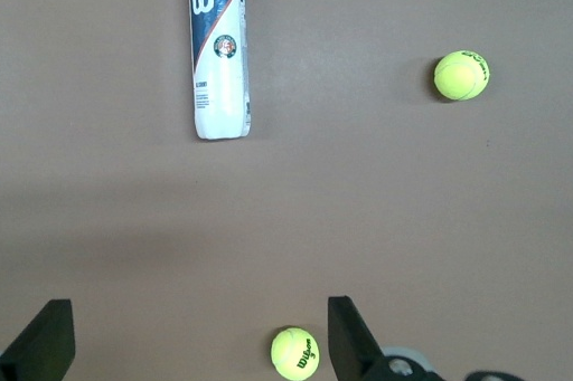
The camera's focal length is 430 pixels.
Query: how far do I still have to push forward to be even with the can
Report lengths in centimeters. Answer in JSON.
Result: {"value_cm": 40.1}
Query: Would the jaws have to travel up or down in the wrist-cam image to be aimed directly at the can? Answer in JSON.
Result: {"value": "up"}
